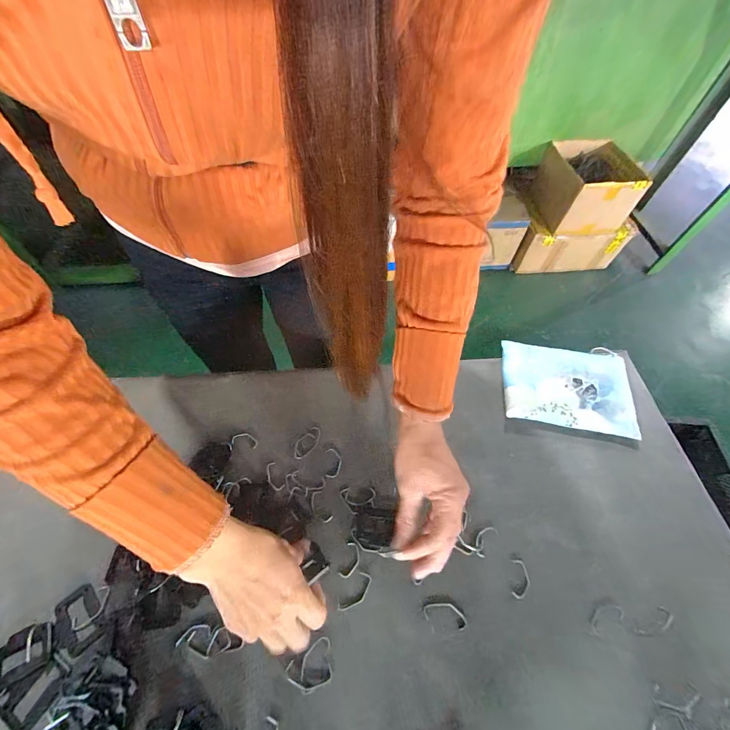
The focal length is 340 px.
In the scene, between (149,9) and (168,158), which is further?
(168,158)

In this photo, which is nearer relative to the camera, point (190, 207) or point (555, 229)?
point (190, 207)

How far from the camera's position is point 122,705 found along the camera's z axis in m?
0.28

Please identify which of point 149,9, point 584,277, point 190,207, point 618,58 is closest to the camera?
point 149,9

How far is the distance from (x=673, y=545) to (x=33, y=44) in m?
0.64

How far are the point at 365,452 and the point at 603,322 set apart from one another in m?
1.36

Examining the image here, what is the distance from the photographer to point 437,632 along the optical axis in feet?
1.08

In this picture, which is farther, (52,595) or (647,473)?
(647,473)

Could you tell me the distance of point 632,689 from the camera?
1.025 ft

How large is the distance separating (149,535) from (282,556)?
0.346ft

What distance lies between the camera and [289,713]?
296 mm

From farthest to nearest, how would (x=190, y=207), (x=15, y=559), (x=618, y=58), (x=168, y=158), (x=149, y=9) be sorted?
(x=618, y=58) → (x=15, y=559) → (x=190, y=207) → (x=168, y=158) → (x=149, y=9)

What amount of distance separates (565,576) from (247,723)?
333 millimetres

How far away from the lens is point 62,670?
0.30 m

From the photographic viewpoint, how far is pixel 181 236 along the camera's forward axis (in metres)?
0.33

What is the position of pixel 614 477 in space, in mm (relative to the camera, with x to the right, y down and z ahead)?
(314, 141, 423)

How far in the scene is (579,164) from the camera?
1.34 meters

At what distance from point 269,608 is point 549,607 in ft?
0.91

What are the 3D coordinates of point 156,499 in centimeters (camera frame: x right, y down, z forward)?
(-14.2, 9.2, 22.9)

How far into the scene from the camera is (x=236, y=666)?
1.018 feet

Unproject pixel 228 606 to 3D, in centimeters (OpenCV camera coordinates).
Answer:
(-10.8, 19.1, 26.6)

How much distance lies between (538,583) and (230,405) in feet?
1.34

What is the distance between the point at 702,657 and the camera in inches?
12.80
